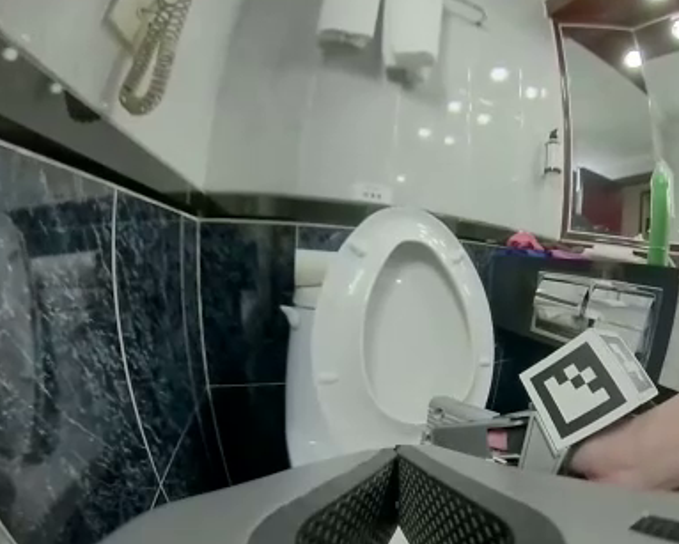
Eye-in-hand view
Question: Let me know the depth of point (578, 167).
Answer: 0.772 meters

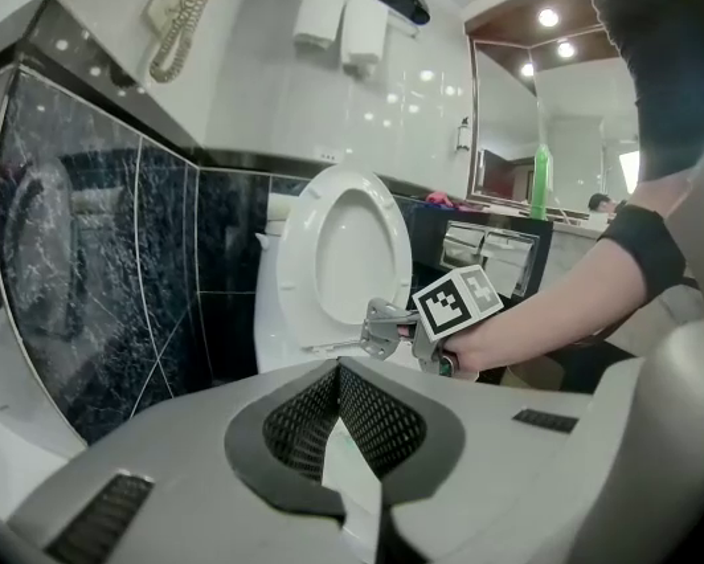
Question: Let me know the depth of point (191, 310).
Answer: 0.496 meters

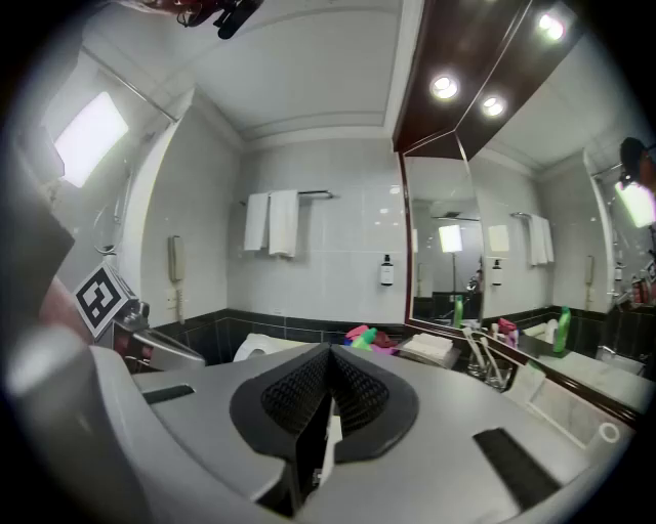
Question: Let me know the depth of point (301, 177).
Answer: 0.909 meters

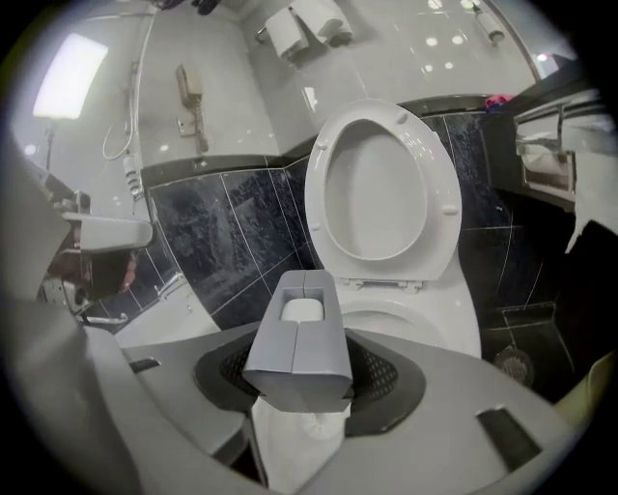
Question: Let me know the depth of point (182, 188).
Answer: 0.321 meters

